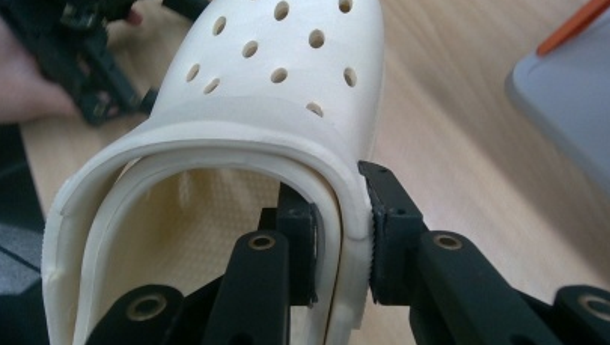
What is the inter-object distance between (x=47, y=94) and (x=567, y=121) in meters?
0.36

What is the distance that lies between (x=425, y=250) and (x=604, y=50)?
26.4 centimetres

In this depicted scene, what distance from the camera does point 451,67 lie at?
0.25 m

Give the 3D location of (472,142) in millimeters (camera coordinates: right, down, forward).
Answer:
(115, -21, 225)

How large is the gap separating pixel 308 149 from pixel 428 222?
0.539 feet

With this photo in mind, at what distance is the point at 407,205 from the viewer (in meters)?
0.08

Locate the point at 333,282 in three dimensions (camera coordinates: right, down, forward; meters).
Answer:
(0.007, 0.027, 0.080)

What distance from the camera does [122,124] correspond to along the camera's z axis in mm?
264

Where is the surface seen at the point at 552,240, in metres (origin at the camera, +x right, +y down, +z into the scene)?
(0.151, 0.041, 0.198)

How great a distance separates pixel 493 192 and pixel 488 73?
0.09 meters

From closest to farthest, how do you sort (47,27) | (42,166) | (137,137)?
(137,137) < (47,27) < (42,166)

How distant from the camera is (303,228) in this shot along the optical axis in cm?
7.4

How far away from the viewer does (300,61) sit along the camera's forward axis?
10.3 cm

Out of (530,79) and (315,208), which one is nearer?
(315,208)

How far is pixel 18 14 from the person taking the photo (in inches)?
7.41

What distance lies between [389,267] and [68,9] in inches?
9.53

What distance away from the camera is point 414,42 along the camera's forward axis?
0.842 ft

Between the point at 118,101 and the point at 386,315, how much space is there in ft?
0.74

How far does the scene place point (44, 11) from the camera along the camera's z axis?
19.5 centimetres

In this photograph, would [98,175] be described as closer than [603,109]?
Yes

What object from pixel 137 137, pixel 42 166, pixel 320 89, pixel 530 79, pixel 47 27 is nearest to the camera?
pixel 137 137

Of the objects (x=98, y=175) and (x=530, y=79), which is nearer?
(x=98, y=175)

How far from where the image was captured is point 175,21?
0.29 meters
